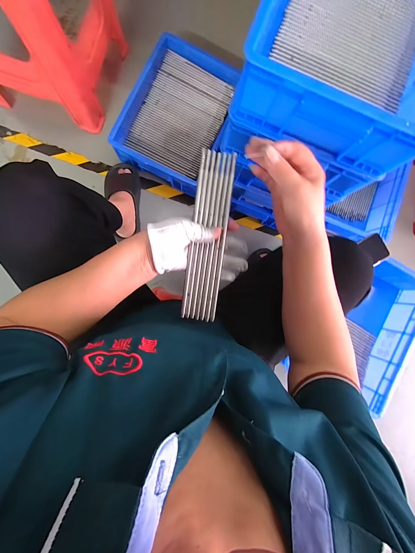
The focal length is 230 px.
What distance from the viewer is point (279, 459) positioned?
15.3 centimetres

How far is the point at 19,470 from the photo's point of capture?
0.12 m

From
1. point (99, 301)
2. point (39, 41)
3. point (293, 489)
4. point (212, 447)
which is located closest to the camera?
point (293, 489)

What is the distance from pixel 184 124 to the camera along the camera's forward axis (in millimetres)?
746

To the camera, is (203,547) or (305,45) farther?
(305,45)

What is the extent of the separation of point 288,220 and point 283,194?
3.4 cm

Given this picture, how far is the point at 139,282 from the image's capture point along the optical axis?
0.33 m

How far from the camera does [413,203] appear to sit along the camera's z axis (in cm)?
92.9

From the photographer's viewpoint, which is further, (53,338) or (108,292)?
(108,292)

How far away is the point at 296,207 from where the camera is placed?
283 mm

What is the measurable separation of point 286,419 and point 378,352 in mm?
662

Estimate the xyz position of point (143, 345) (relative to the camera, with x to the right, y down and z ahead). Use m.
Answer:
(-0.065, 0.070, 0.231)

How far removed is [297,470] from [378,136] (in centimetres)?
42.9

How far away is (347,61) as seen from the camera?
401mm

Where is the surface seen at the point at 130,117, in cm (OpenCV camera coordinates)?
(-24.5, -50.8, 72.5)

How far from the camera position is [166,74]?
2.409 ft

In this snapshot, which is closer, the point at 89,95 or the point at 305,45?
the point at 305,45

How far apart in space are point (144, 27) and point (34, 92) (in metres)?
0.58

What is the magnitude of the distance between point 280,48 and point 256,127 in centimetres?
14.1

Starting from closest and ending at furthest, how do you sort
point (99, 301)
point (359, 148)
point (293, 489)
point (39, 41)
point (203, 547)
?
1. point (203, 547)
2. point (293, 489)
3. point (99, 301)
4. point (359, 148)
5. point (39, 41)

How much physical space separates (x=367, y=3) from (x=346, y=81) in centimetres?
14.5

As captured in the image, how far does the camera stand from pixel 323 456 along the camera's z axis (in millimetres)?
194

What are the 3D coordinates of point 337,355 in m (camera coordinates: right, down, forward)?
(0.180, 0.109, 0.314)
